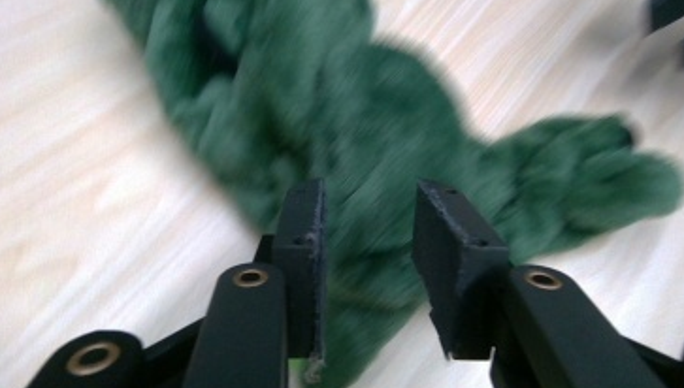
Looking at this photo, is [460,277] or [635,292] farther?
[635,292]

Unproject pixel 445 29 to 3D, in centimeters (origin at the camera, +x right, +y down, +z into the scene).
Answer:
(6.4, -10.2, 25.2)

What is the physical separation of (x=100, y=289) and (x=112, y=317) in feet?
0.042

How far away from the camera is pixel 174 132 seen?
0.639ft

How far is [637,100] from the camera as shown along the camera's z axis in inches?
9.48

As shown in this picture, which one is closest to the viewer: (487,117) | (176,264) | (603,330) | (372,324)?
(603,330)

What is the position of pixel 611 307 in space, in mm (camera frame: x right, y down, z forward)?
(116, 49, 178)

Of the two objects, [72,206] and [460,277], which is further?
[72,206]

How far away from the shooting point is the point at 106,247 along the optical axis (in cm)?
16.5

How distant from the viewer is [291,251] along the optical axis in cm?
7.5

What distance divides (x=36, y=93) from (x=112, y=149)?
0.176ft

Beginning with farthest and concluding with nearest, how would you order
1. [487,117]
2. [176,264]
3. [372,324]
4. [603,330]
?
[487,117] > [176,264] > [372,324] > [603,330]

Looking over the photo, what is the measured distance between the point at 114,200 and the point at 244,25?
0.093 m

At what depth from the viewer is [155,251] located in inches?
6.56

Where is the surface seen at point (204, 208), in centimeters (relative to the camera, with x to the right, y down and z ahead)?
(-6.0, 0.6, 17.8)

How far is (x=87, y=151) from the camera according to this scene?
0.605 ft

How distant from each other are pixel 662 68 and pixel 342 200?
0.812 feet

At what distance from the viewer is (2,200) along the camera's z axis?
16.9 centimetres

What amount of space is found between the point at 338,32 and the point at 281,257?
108 mm

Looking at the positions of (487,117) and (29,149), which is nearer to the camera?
(29,149)

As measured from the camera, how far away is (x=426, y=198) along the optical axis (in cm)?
9.6

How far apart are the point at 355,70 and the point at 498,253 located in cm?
9.6

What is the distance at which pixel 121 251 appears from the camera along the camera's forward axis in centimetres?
16.5
